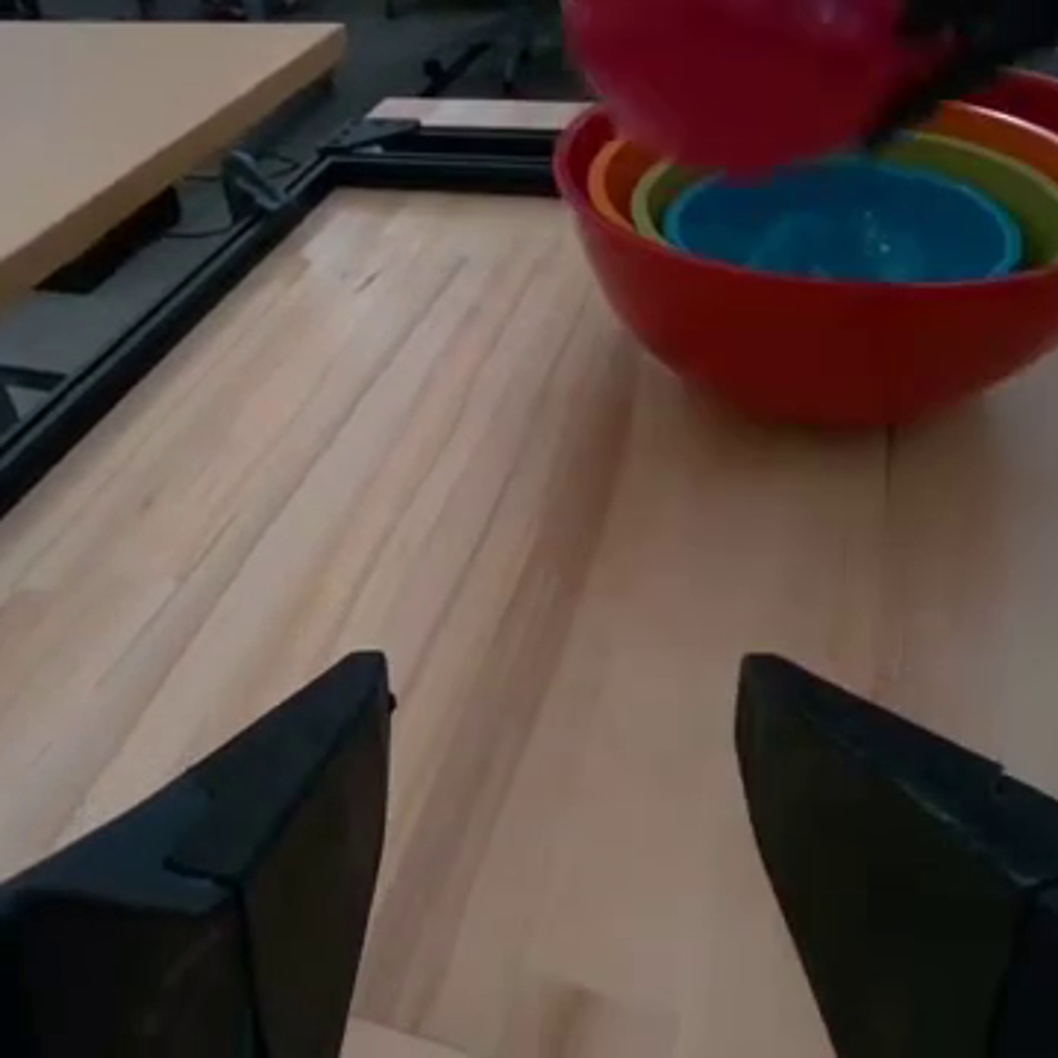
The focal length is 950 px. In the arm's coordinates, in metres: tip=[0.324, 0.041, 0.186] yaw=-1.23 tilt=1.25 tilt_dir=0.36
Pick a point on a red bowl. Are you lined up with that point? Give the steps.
Red bowl: pixel (821, 351)
Going straight down, the gripper lands: below the image
Error right in the image: about 0.107 m
Error up in the image: about 0.255 m
Image right, in the arm's axes = (cos(yaw), sin(yaw)) = (cos(-1.23), sin(-1.23)) = (0.334, -0.942)
Image up, in the arm's axes = (-sin(yaw), cos(yaw)) = (0.942, 0.334)
Move = error right * image right + error up * image up = 0.107 * (0.334, -0.942) + 0.255 * (0.942, 0.334) = (0.276, -0.016) m
Target = tip + move = (0.324, 0.041) + (0.276, -0.016) = (0.600, 0.025) m
Distance to move = sqrt(0.276^2 + (-0.016)^2) = 0.276 m
Lined up (within 0.02 m)? 0.276 >= 0.02, so no
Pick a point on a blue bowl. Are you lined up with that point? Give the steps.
Blue bowl: pixel (847, 218)
Going straight down, the gripper lands: below the image
Error right in the image: about 0.159 m
Error up in the image: about 0.398 m
Image right, in the arm's axes = (cos(yaw), sin(yaw)) = (cos(-1.23), sin(-1.23)) = (0.334, -0.942)
Image up, in the arm's axes = (-sin(yaw), cos(yaw)) = (0.942, 0.334)
Move = error right * image right + error up * image up = 0.159 * (0.334, -0.942) + 0.398 * (0.942, 0.334) = (0.428, -0.017) m
Target = tip + move = (0.324, 0.041) + (0.428, -0.017) = (0.752, 0.024) m
Distance to move = sqrt(0.428^2 + (-0.017)^2) = 0.428 m
Lined up (within 0.02 m)? 0.428 >= 0.02, so no
